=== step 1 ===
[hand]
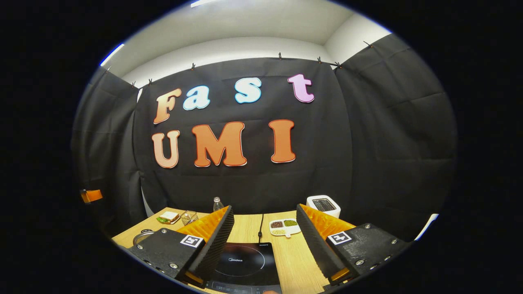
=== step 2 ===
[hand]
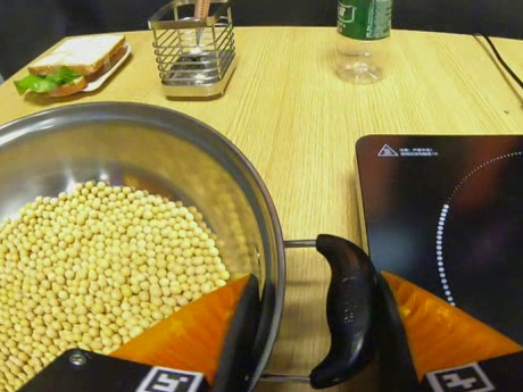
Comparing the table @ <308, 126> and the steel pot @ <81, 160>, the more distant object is the table.
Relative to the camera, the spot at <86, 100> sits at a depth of 0.433 meters.
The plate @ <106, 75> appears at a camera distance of 0.456 meters.
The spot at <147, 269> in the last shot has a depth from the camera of 0.232 meters.
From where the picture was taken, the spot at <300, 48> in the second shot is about 0.496 meters away.
